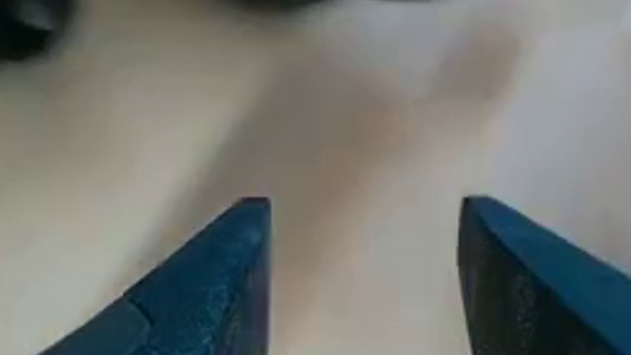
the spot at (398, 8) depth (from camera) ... 53 cm
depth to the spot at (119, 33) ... 33 cm
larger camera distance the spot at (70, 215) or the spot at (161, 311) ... the spot at (70, 215)
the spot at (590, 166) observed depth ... 48 cm
